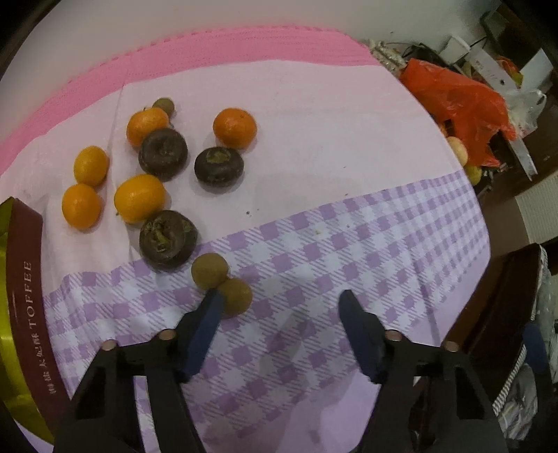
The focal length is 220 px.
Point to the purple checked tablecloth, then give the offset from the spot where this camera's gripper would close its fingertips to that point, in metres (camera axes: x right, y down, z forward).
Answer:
[349,237], offset (0.058, -0.033, 0.042)

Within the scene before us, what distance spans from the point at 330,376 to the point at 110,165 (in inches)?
10.32

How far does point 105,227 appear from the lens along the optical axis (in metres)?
0.129

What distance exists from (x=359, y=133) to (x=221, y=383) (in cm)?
27.2

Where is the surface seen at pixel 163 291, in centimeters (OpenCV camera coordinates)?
(-7.9, 3.8, 12.7)

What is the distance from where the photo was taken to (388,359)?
6.3 centimetres

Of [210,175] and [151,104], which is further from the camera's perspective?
[151,104]

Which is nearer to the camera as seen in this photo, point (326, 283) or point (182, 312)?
point (182, 312)

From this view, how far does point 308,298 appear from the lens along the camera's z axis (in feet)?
0.497

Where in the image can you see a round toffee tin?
[21, 300]

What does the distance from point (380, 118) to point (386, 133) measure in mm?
29

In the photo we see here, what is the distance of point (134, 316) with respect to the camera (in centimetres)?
10.9

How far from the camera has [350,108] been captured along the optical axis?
23.0cm

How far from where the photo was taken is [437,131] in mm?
265

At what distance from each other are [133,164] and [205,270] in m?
0.121

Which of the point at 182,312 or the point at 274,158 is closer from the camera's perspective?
the point at 182,312

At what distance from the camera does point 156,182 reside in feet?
0.429

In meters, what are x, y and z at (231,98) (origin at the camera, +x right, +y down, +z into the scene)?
(-0.053, -0.150, 0.196)

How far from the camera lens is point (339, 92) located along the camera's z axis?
0.239m

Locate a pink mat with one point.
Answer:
[209, 45]
